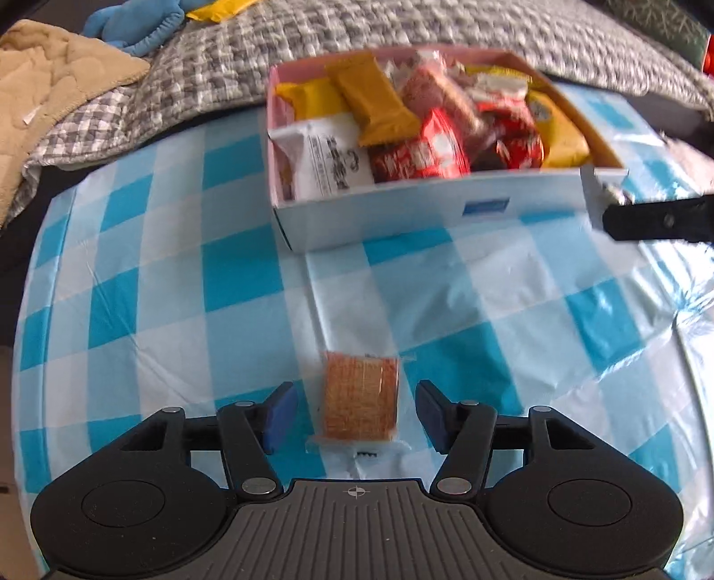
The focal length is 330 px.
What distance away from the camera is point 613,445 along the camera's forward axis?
0.14 metres

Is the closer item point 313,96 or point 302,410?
point 302,410

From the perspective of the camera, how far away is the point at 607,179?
0.17 metres

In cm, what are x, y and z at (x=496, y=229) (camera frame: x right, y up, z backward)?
(9.1, 5.2, -20.1)

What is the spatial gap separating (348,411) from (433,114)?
163 millimetres

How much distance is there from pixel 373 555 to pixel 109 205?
344mm

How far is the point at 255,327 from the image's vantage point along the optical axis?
19.1 centimetres

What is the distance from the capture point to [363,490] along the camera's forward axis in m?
0.06

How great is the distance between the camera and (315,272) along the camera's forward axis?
20.2 centimetres

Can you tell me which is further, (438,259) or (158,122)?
(158,122)

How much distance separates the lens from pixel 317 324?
0.19m

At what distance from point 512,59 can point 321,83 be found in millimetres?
210

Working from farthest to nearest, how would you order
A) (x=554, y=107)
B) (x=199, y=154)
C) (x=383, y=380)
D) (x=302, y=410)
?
1. (x=199, y=154)
2. (x=554, y=107)
3. (x=302, y=410)
4. (x=383, y=380)

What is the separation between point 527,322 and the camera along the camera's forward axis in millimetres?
176

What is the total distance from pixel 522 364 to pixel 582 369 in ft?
0.14

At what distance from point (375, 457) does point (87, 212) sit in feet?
1.12

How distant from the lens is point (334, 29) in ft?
0.85

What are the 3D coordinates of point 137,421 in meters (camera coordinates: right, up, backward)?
(-0.139, -0.071, -0.169)

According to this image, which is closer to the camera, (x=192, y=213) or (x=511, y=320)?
(x=511, y=320)

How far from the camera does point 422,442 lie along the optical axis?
0.16m

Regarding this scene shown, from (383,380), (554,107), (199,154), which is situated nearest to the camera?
(383,380)

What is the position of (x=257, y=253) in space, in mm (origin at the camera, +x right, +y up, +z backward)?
(-66, 37, -211)

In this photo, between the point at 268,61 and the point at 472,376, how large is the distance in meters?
0.34
